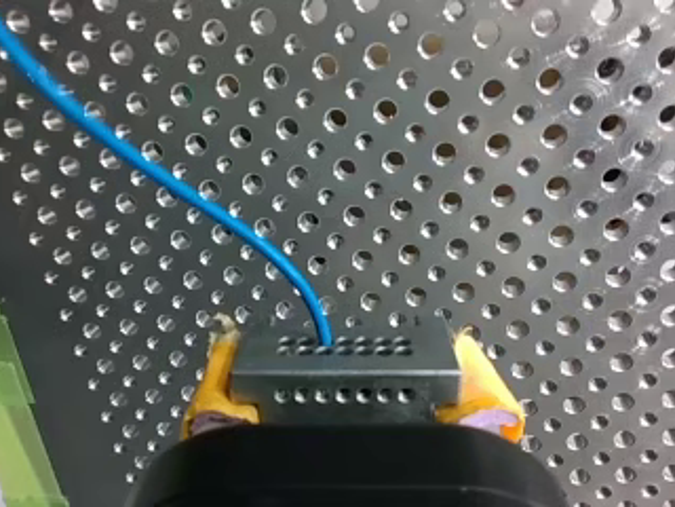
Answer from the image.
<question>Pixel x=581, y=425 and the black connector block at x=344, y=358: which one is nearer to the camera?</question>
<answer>The black connector block at x=344, y=358 is closer to the camera.</answer>
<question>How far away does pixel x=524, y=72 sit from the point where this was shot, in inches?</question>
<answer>About 9.2 in from the camera.</answer>
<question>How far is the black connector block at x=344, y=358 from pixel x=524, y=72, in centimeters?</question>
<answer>Estimated: 16.1 cm.</answer>
